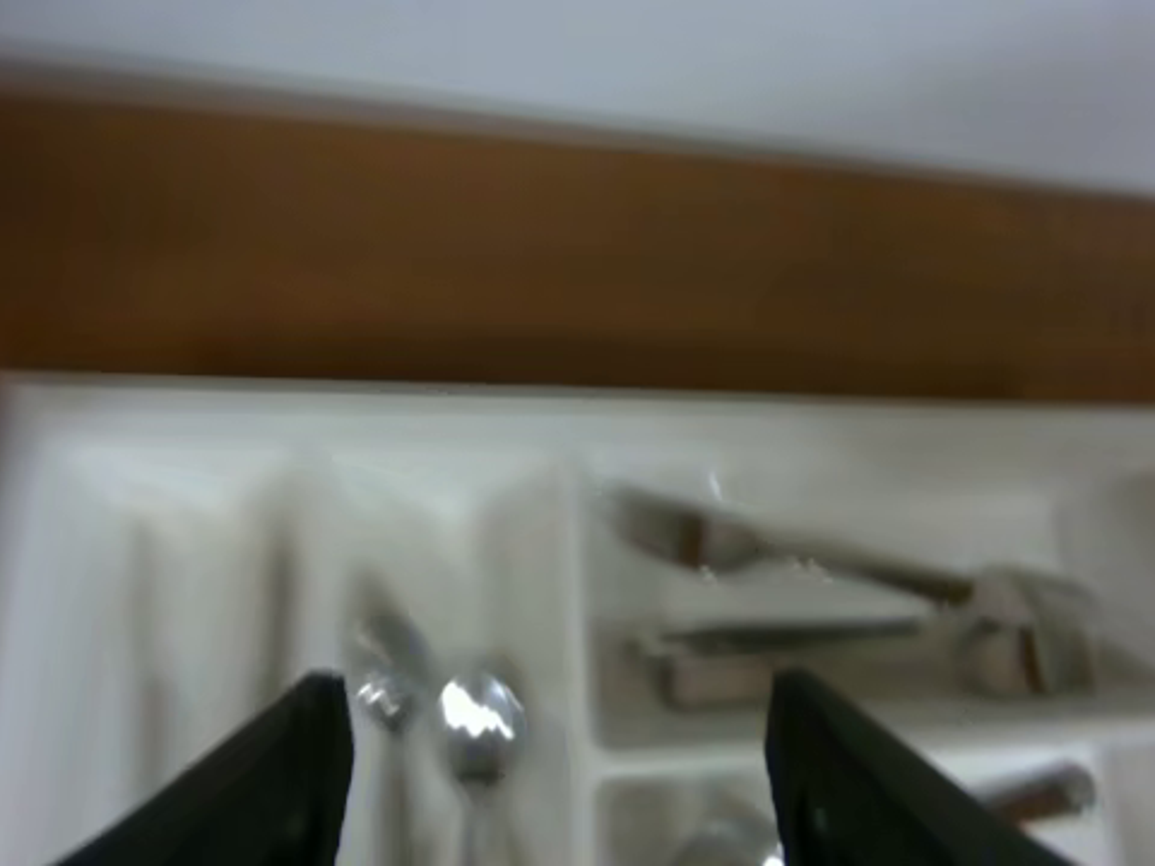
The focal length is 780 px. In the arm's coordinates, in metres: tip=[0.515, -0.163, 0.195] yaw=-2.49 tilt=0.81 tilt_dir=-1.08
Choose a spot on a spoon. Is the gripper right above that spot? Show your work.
Spoon: pixel (480, 706)
Where the gripper would land: (472, 709)
Gap right in the image ≈ 0.003 m
Gap up in the image ≈ 0.001 m
Image right, in the arm's axes = (cos(yaw), sin(yaw)) = (cos(-2.49), sin(-2.49)) = (-0.795, -0.606)
Image up, in the arm's axes = (-sin(yaw), cos(yaw)) = (0.606, -0.795)
Move = gap right × image right + gap up × image up = 0.003 × (-0.795, -0.606) + 0.001 × (0.606, -0.795) = (-0.002, -0.003) m
Goal = tip + move = (0.515, -0.163) + (-0.002, -0.003) = (0.513, -0.166) m
Distance to move = √((-0.002)² + (-0.003)²) = 0.004 m
Lined up (within 0.02 m)? 0.004 < 0.02, so yes
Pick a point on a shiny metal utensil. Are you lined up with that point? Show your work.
Shiny metal utensil: pixel (388, 653)
Where the gripper would land: (472, 709)
Gap right in the image ≈ -0.030 m
Gap up in the image ≈ 0.019 m
Image right, in the arm's axes = (cos(yaw), sin(yaw)) = (cos(-2.49), sin(-2.49)) = (-0.795, -0.606)
Image up, in the arm's axes = (-sin(yaw), cos(yaw)) = (0.606, -0.795)
Move = gap right × image right + gap up × image up = -0.030 × (-0.795, -0.606) + 0.019 × (0.606, -0.795) = (0.035, 0.003) m
Goal = tip + move = (0.515, -0.163) + (0.035, 0.003) = (0.550, -0.160) m
Distance to move = √(0.035² + 0.003²) = 0.035 m
Lined up (within 0.02 m)? 0.035 ≥ 0.02, so no
